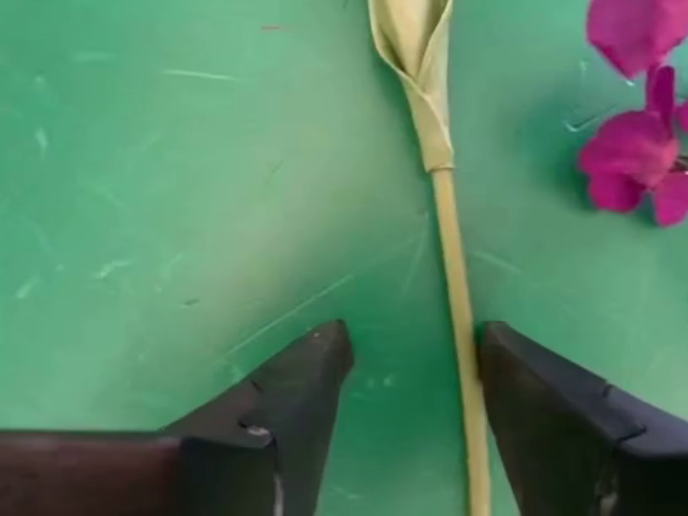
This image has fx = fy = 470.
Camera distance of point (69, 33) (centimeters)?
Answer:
10.6
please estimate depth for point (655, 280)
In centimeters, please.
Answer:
10.9
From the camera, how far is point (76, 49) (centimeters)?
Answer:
10.6
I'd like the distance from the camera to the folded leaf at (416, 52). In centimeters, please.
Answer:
10.0
